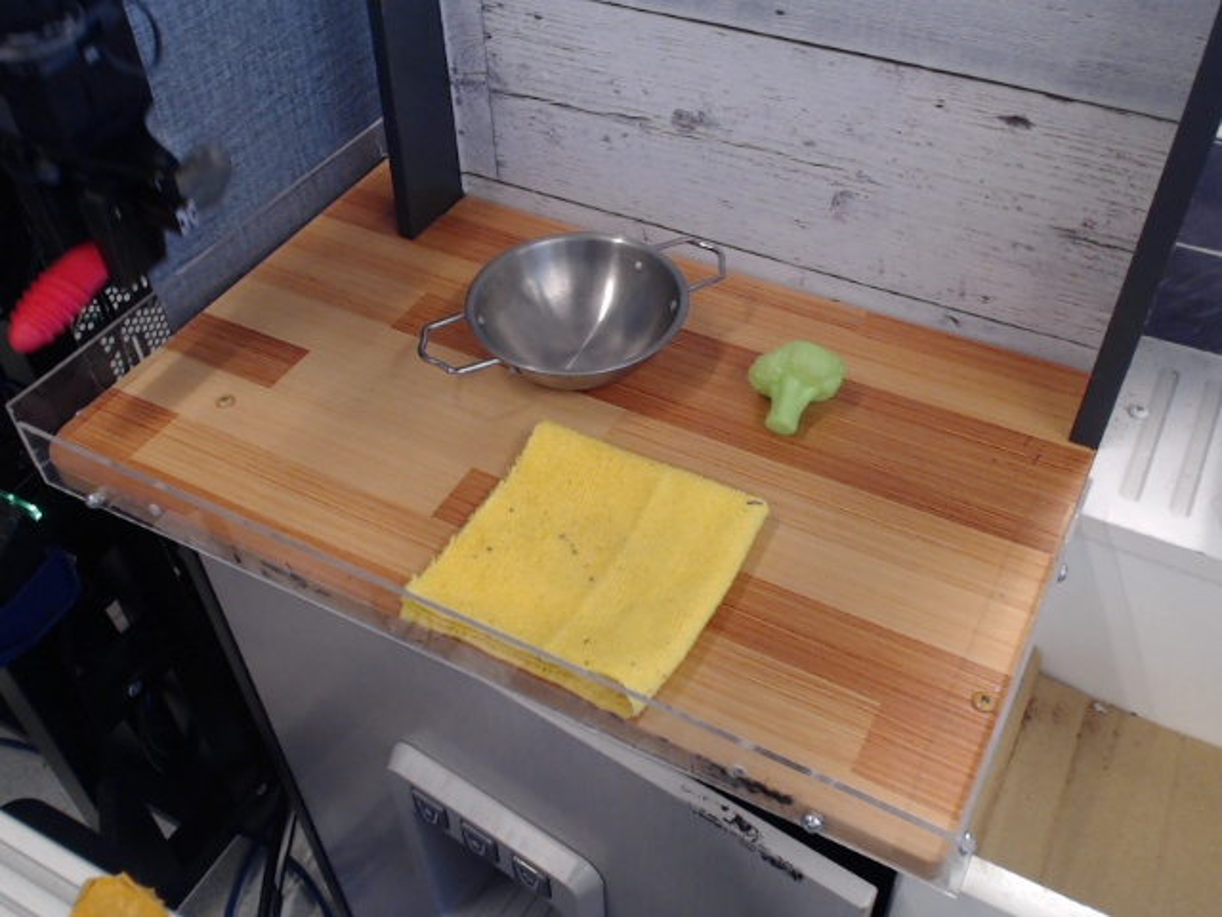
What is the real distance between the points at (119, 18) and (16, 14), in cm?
4.2
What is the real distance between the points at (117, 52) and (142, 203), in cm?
5.6
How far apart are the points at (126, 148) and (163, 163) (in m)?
0.018
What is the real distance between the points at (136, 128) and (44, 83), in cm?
3.9
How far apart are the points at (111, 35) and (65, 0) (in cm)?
1.9
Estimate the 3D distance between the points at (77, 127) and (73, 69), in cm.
2.1
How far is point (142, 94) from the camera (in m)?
0.455
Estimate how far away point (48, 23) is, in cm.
40.1
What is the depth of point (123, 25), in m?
0.434
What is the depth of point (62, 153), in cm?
43.5
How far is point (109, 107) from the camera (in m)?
0.442
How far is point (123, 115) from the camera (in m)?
0.450
